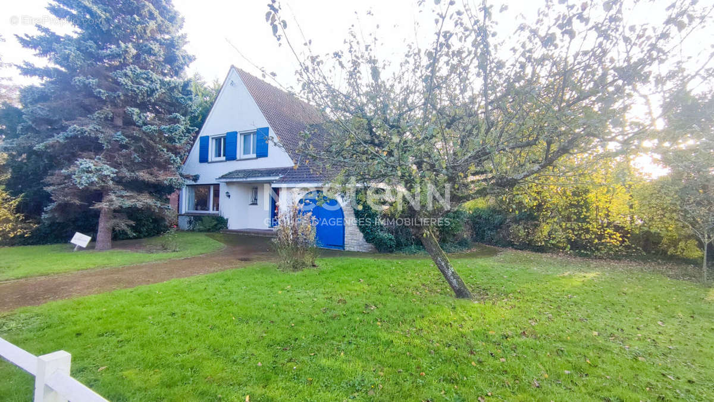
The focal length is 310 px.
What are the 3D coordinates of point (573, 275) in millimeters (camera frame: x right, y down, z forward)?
(5469, 1881, 7727)

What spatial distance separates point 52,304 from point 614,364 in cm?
791

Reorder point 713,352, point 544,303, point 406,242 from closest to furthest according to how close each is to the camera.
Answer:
point 713,352 → point 544,303 → point 406,242

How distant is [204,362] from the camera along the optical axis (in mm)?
3307

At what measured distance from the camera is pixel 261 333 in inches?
158

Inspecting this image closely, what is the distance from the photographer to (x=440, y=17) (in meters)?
3.73

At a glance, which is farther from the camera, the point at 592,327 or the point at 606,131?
the point at 592,327

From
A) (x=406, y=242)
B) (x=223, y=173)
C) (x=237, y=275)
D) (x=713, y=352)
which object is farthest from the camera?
(x=223, y=173)

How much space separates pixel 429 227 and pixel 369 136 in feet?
7.42

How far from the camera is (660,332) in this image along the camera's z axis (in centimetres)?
432

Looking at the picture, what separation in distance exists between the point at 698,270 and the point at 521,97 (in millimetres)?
9908

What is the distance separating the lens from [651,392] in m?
2.97

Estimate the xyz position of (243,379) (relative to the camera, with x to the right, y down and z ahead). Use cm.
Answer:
(-114, 178, 305)

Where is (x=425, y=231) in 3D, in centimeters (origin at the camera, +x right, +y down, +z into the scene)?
(122, 55, 546)

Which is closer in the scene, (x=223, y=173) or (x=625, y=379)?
(x=625, y=379)

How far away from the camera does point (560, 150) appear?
3973mm

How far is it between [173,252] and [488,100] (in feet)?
32.5

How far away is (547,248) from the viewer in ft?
38.4

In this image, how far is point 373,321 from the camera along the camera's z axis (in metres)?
4.50

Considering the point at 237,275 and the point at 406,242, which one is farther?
the point at 406,242

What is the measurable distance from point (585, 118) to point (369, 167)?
2.48 meters

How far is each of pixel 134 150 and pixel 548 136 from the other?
1205 cm

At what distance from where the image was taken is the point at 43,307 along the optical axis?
4777 millimetres
